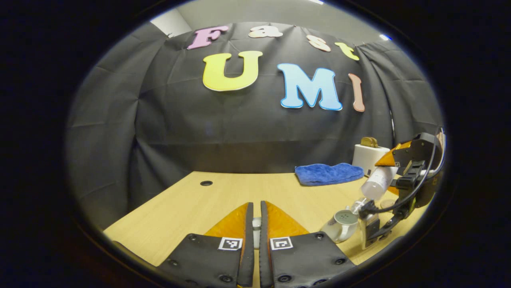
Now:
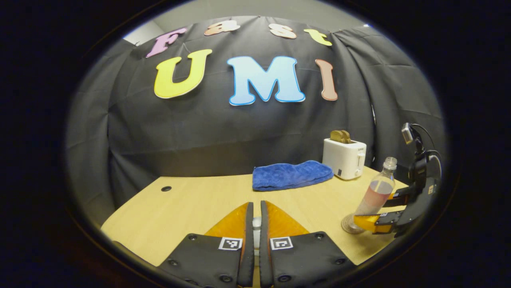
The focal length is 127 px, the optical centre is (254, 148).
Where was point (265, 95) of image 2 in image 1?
[311, 101]
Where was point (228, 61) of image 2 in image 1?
[278, 66]
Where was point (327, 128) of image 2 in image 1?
[356, 136]
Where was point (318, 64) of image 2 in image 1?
[350, 78]
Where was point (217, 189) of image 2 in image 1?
[265, 184]
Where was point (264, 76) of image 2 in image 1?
[309, 84]
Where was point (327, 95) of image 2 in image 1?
[357, 106]
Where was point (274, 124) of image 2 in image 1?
[317, 128]
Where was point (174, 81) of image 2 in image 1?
[226, 75]
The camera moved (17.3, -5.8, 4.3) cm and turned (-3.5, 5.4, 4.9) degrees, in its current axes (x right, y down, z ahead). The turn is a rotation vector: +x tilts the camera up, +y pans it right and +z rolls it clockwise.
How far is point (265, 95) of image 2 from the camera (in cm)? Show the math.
In image 1: (311, 101)
Lens distortion: too large to triangulate
Depth by eye ≈ 57.2 cm
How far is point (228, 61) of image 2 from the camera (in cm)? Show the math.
In image 1: (278, 66)
Lens distortion: too large to triangulate
Depth by eye ≈ 52.0 cm
